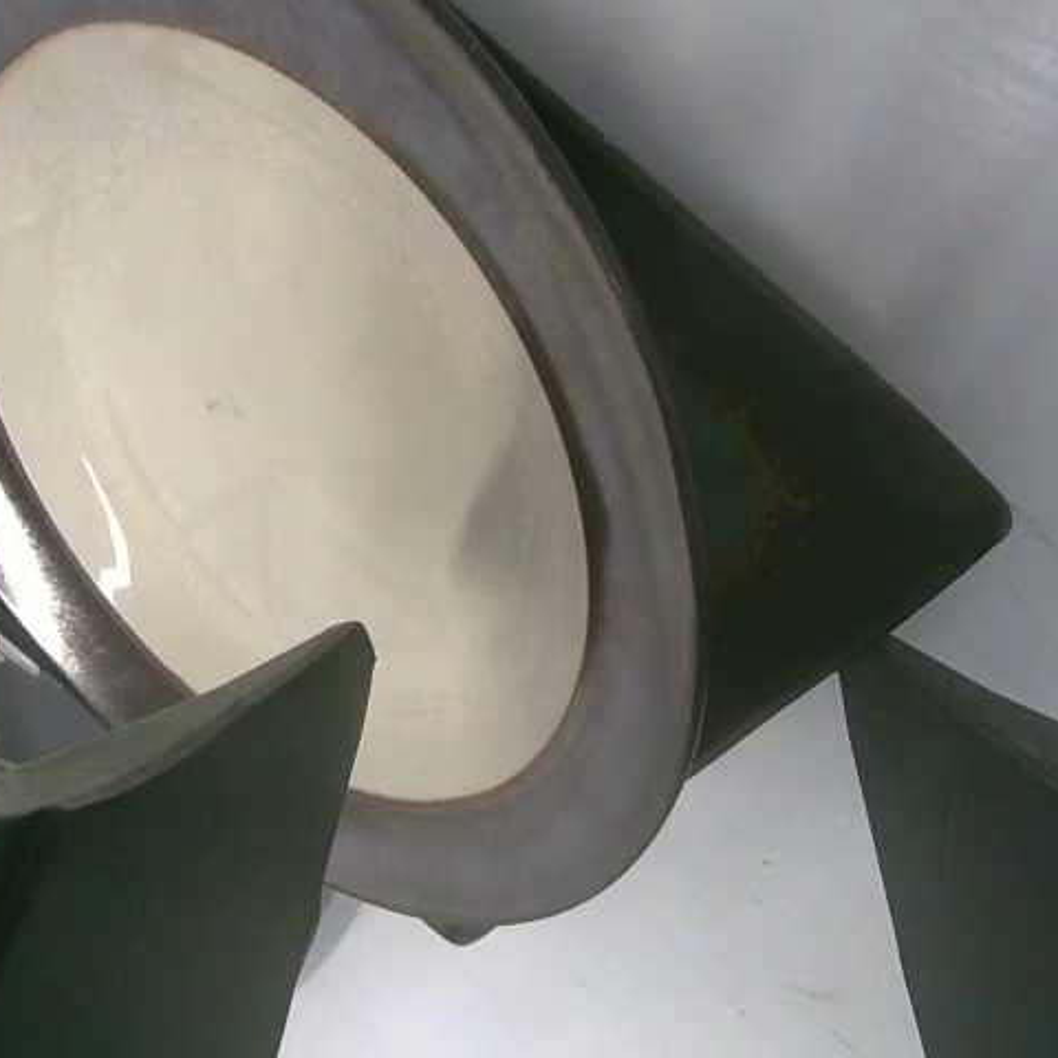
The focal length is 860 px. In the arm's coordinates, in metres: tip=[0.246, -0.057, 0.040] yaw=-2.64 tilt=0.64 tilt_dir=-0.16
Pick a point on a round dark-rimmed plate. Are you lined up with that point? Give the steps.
Round dark-rimmed plate: at (523, 849)
Going straight down, the gripper lands at: (598, 641)
Offset right in the picture ≈ -0.017 m
Offset up in the picture ≈ -0.058 m
Picture right, in the arm's axes = (cos(yaw), sin(yaw)) = (cos(-2.64), sin(-2.64)) = (-0.877, -0.481)
Picture up, in the arm's axes = (-sin(yaw), cos(yaw)) = (0.481, -0.877)
Move = offset right × picture right + offset up × picture up = -0.017 × (-0.877, -0.481) + (-0.058) × (0.481, -0.877) = (-0.013, 0.059) m
Target = tip + move = (0.246, -0.057) + (-0.013, 0.059) = (0.233, 0.002) m
Length of the move = √((-0.013)² + 0.059²) = 0.060 m
Lined up (within 0.02 m)? 0.060 ≥ 0.02, so no
